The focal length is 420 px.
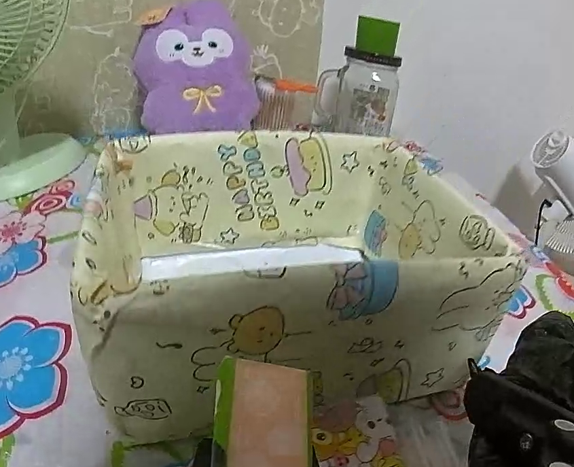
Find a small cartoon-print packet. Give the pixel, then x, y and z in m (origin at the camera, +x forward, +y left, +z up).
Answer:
(372, 459), at (0.137, -0.034, -0.082)

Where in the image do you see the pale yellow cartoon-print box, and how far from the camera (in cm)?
(286, 331), 14.3 cm

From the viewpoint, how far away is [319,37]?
0.58m

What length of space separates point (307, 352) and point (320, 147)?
163mm

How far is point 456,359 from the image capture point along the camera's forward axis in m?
0.20

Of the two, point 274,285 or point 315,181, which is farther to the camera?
point 315,181

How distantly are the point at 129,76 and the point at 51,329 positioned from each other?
1.369ft

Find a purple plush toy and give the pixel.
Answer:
(194, 71)

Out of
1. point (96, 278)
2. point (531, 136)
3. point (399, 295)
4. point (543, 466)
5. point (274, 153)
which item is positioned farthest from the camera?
point (531, 136)

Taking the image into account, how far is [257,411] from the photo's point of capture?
8.7 centimetres

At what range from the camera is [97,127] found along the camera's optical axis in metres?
0.55

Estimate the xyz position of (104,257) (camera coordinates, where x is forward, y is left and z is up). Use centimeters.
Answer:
(15.3, 7.1, -0.7)

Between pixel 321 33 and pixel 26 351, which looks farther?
pixel 321 33

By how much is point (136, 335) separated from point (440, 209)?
18.2 cm

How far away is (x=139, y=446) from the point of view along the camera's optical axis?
17.1cm

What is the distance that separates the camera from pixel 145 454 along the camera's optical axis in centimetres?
16.8

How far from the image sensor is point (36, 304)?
247 millimetres

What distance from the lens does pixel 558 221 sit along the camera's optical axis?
67.7 centimetres

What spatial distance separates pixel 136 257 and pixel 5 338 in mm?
103

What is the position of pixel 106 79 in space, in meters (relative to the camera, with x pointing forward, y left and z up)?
(0.521, 0.239, 0.229)
